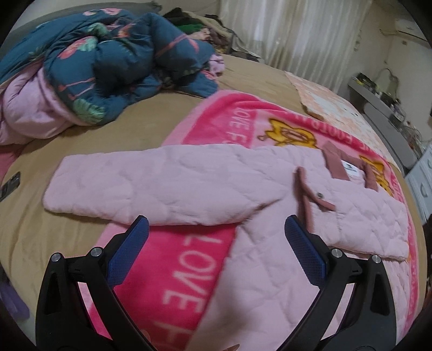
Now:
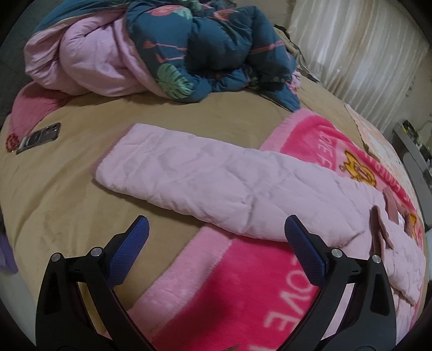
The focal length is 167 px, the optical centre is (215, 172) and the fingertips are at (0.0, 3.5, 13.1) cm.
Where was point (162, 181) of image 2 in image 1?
[77, 196]
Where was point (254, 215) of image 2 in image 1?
[133, 207]
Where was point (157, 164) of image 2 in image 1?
[75, 185]
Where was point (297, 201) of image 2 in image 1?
[171, 187]
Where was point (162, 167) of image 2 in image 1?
[77, 186]
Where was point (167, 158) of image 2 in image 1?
[81, 178]
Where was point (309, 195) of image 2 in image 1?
[188, 178]
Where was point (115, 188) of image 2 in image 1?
[54, 210]
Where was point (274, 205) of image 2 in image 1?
[149, 195]
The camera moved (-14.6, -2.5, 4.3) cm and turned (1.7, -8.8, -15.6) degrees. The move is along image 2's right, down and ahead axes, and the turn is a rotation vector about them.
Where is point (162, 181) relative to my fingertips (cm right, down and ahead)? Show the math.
In image 1: (77, 196)
Lens distortion: too large to triangulate
Estimated depth ~ 21.8 cm
Right of the camera ~ -7.2 cm
Down from the camera ~ 1.3 cm
Offset = (right, down, depth) - fingertips = (-7.2, 1.3, 21.8) - (0.0, 3.5, 13.1) = (-7.2, -2.2, 8.7) cm
Between the fingers? no
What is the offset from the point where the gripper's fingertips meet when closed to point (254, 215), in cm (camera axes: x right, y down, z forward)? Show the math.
In image 1: (133, 207)
Lens distortion: too large to triangulate
Estimated depth ~ 20.4 cm
Right of the camera ~ 5.0 cm
Down from the camera ~ 5.6 cm
Offset = (right, down, depth) - fingertips = (5.0, 5.6, 20.4) - (0.0, 3.5, 13.1) = (5.0, 2.1, 7.3) cm
Between the fingers? no
